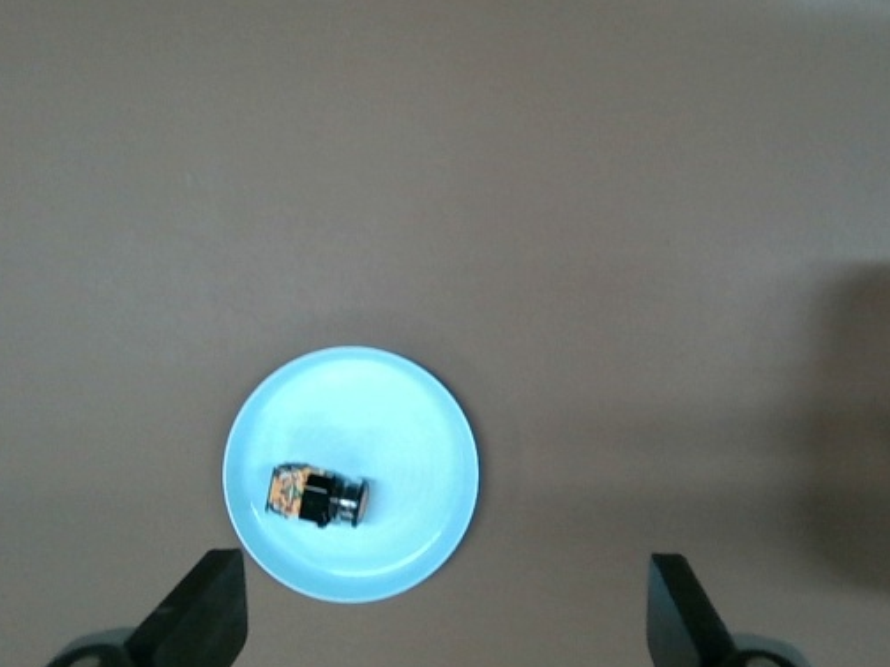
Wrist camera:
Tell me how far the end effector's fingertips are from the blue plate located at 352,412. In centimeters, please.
36.4 centimeters.
